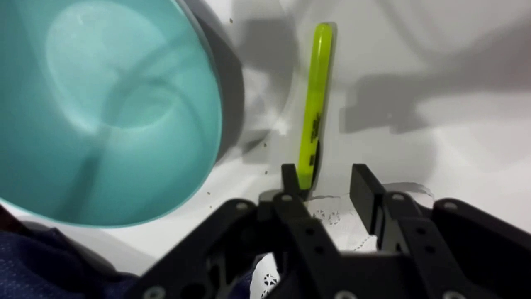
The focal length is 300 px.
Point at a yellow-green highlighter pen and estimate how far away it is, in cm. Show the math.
Position in the image: (315, 104)
Opposite edges: (303, 190), (325, 23)
Apparent size = √((325 − 303)² + (190 − 23)²) = 168 px
Actual size ≈ 13.0 cm
Depth = focal length × actual size / apparent size = 300 × 13.0 / 168 = 23.2 cm
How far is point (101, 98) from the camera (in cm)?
22.5
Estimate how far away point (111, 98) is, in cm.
22.6
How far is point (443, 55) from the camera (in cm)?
21.3
